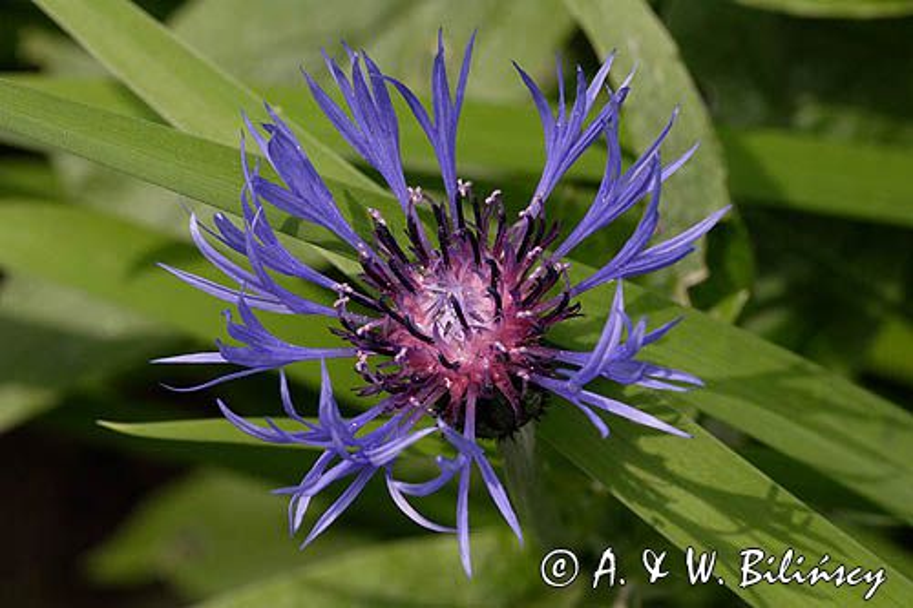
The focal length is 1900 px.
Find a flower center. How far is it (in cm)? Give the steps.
Pixel: (462, 314)
Endpoints: (437, 413), (495, 192)
Apparent size = √((495 − 437)² + (413 − 192)²) = 228 px
True size ≈ 2.4 cm
Distance = focal length × true size / apparent size = 1900 × 2.4 / 228 = 20.0 cm
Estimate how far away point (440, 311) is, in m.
0.199
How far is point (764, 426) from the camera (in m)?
0.218
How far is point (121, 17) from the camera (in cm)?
22.8
